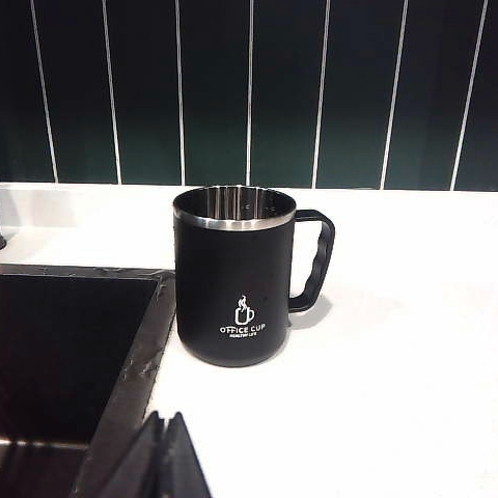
> The handle at (300, 303): left or right of the hand?
Right
> How far would my fingertips travel in a straight line to get to the black mug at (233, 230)?
19.8 centimetres
> Measured only along the gripper's pointing direction, how far away from the fingertips is the handle at (300, 303)?
22.2 centimetres
